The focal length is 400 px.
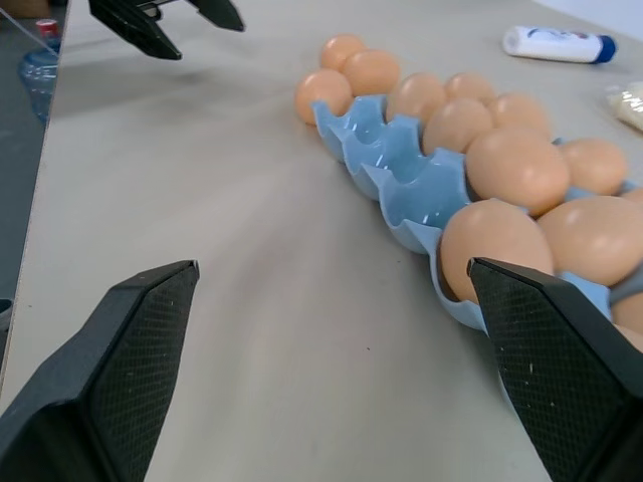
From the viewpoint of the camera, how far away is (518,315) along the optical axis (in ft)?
0.264

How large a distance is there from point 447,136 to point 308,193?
3.46 inches

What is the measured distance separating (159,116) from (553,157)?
258 mm

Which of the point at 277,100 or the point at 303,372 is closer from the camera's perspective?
the point at 303,372

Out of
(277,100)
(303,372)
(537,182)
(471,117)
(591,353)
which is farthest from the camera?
(277,100)

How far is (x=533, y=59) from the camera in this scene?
0.489m

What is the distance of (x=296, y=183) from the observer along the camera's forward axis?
249 mm

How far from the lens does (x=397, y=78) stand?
0.342 m

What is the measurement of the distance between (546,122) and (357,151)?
4.90 inches

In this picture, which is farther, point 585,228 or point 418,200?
point 418,200

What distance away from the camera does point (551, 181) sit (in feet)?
0.624

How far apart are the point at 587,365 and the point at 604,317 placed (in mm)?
11

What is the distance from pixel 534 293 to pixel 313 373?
0.332 feet

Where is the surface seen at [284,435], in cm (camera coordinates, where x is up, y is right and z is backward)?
(-6.8, -1.1, -13.8)

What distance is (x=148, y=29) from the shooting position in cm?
29.0

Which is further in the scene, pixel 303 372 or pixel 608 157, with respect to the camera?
pixel 608 157

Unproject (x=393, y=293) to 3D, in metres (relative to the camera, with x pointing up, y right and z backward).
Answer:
(-0.026, 0.037, -0.190)

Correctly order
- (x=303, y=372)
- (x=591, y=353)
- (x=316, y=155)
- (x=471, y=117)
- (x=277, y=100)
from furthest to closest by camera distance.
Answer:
(x=277, y=100), (x=316, y=155), (x=471, y=117), (x=303, y=372), (x=591, y=353)

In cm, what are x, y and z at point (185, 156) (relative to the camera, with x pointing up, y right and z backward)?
(5.5, -8.6, -26.0)

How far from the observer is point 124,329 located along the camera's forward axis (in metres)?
0.064

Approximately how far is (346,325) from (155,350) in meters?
0.109

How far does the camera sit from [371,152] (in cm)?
24.4

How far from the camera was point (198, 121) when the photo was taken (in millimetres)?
296
